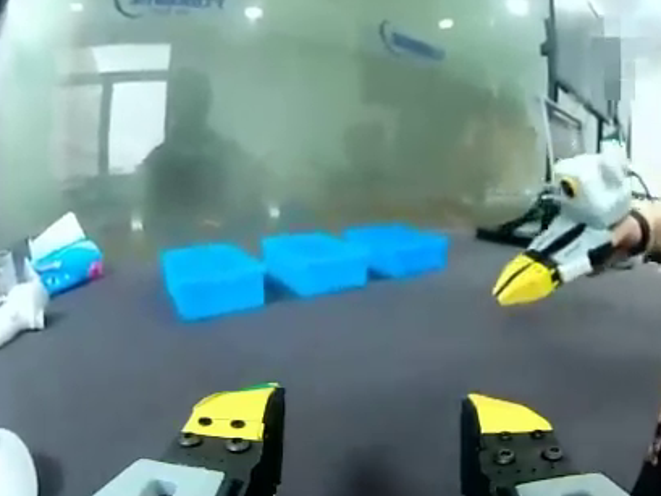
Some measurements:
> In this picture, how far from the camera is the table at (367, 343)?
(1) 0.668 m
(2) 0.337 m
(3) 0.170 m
2
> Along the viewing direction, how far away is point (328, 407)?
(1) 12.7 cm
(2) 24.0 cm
2
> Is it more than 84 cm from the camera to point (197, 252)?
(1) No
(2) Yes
1
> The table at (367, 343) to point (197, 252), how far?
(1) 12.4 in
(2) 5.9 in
1
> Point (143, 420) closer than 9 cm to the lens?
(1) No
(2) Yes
1
